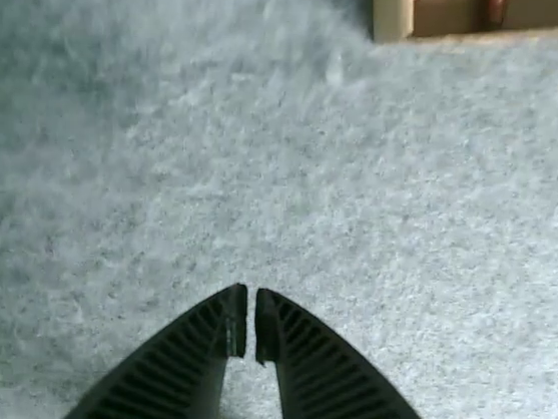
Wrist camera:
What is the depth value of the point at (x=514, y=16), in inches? about 7.5in
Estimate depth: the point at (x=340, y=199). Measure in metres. about 0.217m
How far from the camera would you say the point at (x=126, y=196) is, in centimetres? about 21.7cm
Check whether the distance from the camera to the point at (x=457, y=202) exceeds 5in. yes
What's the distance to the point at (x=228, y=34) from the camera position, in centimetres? about 19.8cm
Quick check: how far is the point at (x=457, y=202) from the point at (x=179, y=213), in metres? about 0.133m
